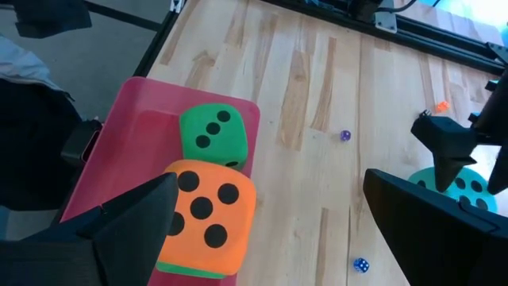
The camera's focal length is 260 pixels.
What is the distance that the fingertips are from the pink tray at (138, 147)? Approx. 0.313 metres.
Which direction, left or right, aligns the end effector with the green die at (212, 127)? Left.
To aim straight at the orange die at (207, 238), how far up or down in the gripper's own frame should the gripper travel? Down: 0.076 metres.
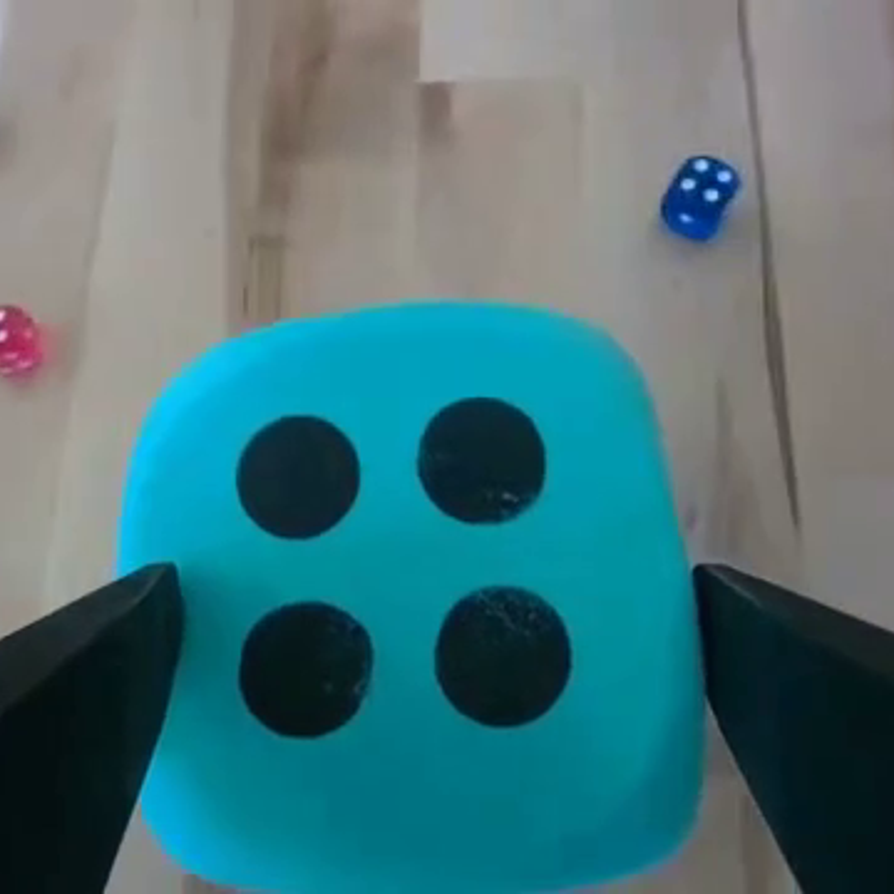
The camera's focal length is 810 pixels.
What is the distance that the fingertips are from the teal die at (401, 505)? Approx. 0.013 metres.
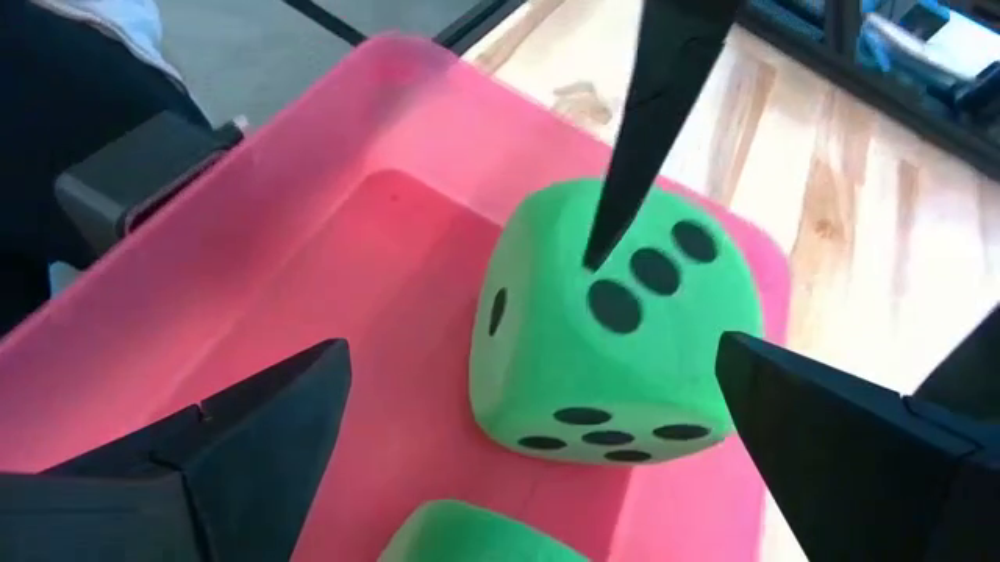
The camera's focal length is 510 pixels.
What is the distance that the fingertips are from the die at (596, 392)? Approx. 0.033 metres.
